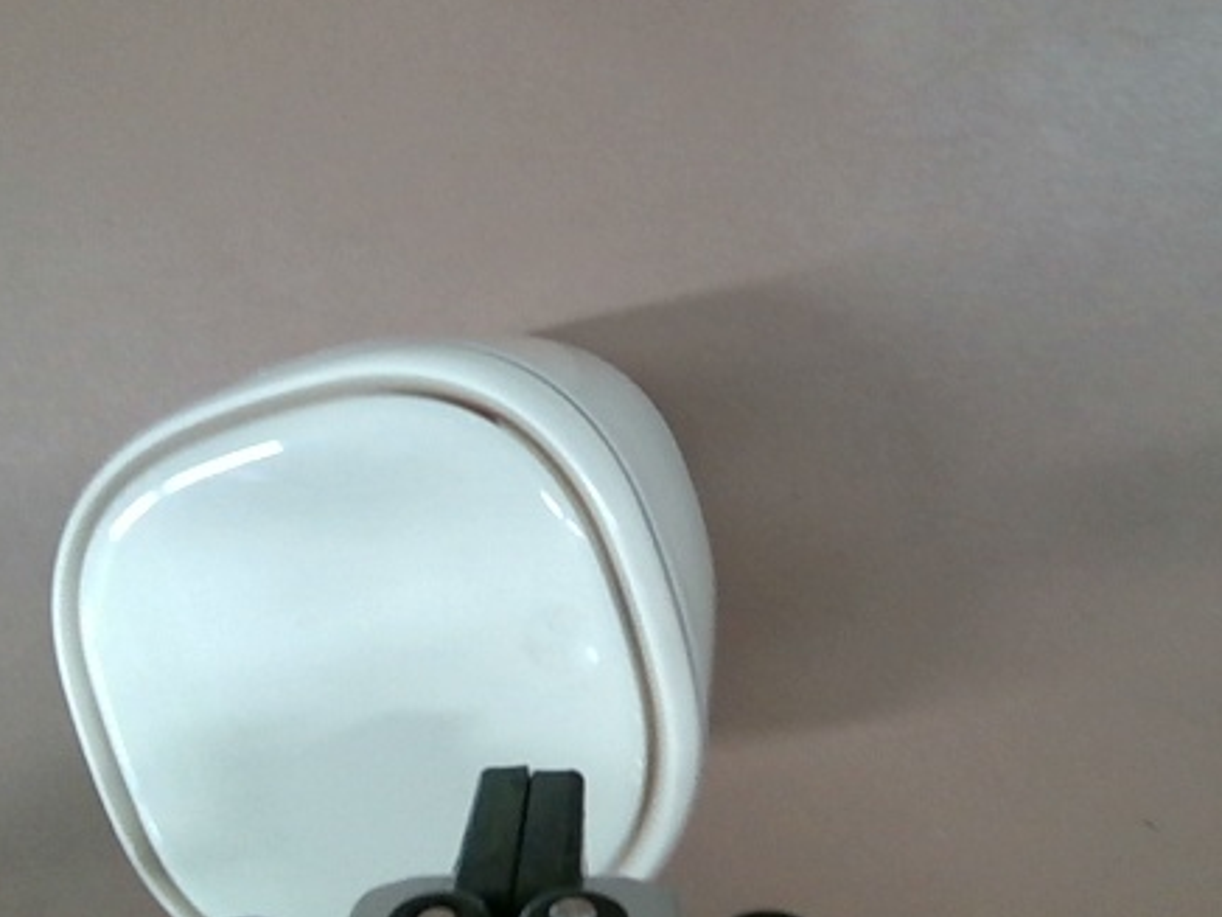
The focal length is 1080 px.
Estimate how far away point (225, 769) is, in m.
0.221
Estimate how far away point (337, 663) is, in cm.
21.4
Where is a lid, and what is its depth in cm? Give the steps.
Pixel: (337, 595)
Opposite edges: (77, 718), (638, 584)
Span in the image = √((638 − 77)² + (718 − 584)²) = 577 px
True span ≈ 12.1 cm
Depth = focal length × true span / span in the image = 1080 × 12.1 / 577 = 22.6 cm
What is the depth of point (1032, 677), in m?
0.327
